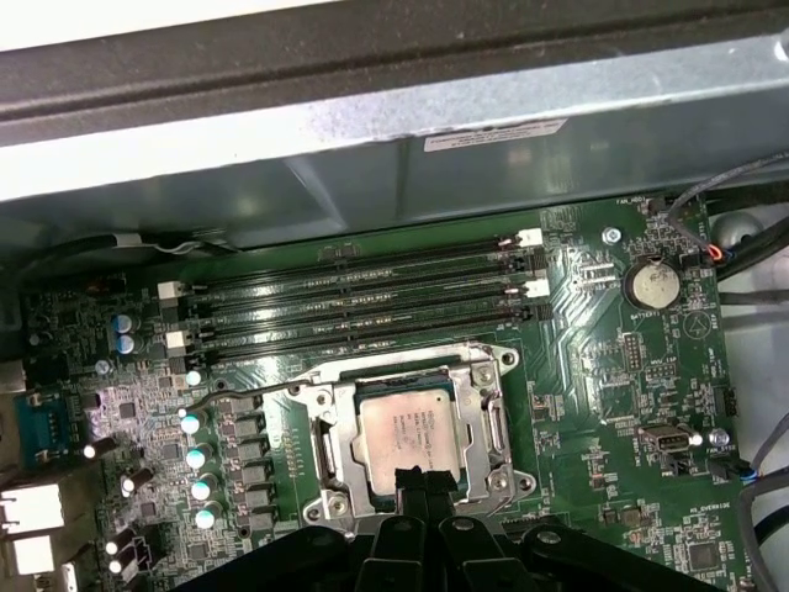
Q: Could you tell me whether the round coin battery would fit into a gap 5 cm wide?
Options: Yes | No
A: Yes
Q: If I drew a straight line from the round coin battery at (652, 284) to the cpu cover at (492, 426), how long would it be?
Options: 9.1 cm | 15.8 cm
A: 9.1 cm
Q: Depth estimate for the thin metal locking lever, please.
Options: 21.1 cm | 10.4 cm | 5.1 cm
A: 21.1 cm
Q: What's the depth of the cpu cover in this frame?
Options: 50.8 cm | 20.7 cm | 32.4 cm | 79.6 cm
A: 20.7 cm
